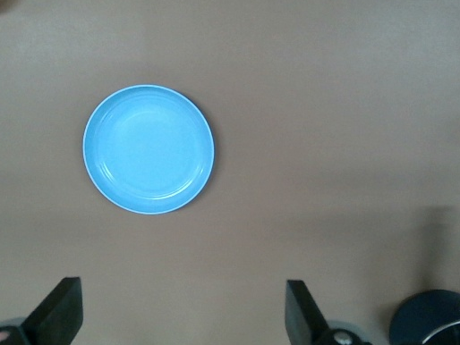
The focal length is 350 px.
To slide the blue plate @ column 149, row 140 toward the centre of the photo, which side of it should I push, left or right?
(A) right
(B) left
B
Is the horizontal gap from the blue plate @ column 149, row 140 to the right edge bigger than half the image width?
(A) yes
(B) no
A
